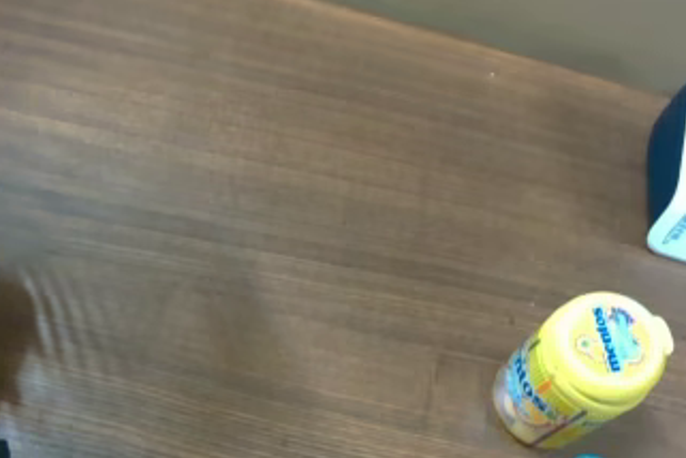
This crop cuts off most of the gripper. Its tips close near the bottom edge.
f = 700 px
Along the approach vector, what's the offset from the TCP to the yellow-capped bottle in millimeters?

Around 189 millimeters

left or right of the jaws: the yellow-capped bottle

Right

